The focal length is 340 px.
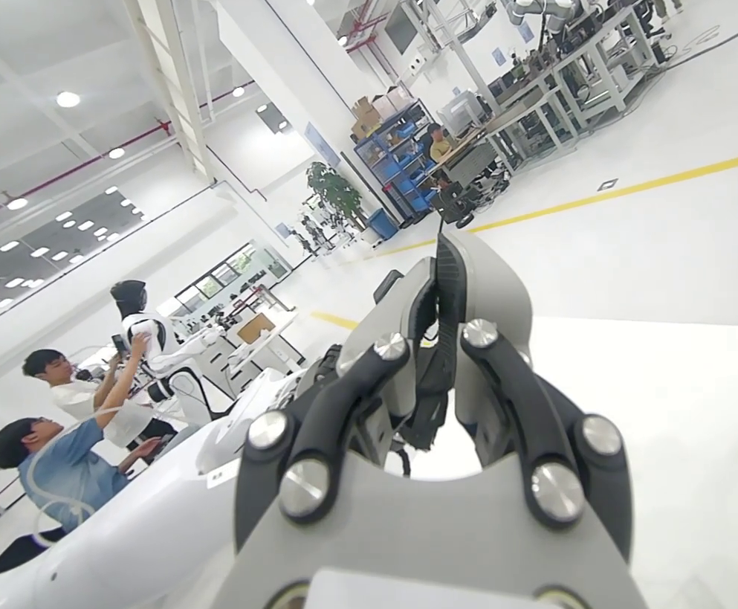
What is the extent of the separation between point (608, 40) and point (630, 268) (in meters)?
3.096

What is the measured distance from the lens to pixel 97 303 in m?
6.249

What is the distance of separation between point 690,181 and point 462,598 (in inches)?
92.88

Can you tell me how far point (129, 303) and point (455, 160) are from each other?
10.931 feet

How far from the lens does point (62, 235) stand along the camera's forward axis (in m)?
6.223

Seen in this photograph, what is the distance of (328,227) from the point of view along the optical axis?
6.413 m

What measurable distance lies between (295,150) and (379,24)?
2.940 m

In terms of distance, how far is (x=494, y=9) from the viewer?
3.199 m

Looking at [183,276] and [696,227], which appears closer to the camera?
[696,227]

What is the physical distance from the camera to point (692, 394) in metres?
0.326

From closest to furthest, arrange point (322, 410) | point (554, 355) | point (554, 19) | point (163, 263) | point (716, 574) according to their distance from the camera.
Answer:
point (322, 410)
point (716, 574)
point (554, 355)
point (554, 19)
point (163, 263)

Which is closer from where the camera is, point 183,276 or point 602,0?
point 602,0

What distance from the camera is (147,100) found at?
228.98 inches

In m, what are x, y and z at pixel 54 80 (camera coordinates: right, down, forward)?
(-3.851, -2.859, 4.614)

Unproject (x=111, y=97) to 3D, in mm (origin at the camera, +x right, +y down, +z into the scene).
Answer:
(-3747, -3148, 5373)

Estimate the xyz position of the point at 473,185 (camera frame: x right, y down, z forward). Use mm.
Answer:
(1299, -1472, 3754)

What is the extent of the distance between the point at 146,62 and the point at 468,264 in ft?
22.943

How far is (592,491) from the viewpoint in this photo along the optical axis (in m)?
0.059

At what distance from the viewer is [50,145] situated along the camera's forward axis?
5.350 m

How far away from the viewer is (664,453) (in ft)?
1.041

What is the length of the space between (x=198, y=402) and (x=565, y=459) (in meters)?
2.966

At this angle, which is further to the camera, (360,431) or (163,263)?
(163,263)

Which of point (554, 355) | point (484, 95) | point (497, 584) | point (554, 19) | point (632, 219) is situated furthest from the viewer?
point (484, 95)
